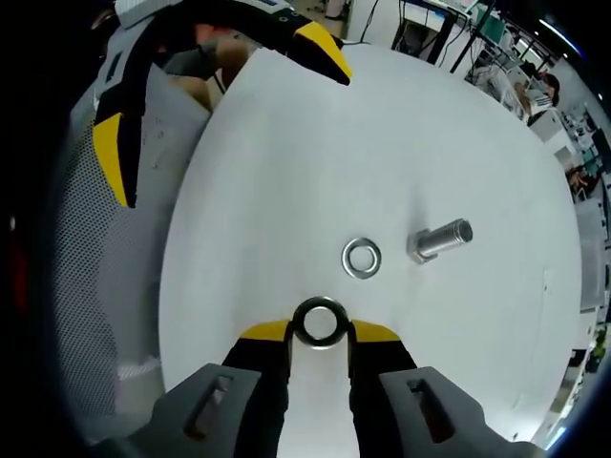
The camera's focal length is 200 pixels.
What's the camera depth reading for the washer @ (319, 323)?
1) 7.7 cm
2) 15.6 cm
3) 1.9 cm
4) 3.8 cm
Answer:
2) 15.6 cm
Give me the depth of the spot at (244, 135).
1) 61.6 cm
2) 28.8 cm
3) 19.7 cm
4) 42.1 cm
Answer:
3) 19.7 cm
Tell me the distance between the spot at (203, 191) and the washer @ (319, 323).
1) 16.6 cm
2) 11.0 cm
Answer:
1) 16.6 cm
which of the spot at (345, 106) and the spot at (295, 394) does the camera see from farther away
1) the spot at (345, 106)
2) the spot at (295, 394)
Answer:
1) the spot at (345, 106)
